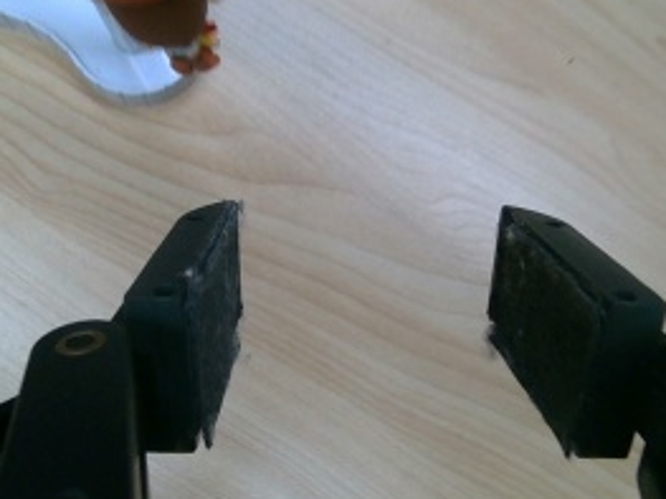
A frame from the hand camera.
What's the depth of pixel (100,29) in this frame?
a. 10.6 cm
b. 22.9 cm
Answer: b.
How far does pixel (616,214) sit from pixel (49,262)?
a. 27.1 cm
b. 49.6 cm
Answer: a.
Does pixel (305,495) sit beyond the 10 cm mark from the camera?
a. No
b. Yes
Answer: b.
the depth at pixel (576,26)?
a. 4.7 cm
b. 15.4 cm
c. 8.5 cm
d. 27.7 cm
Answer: d.
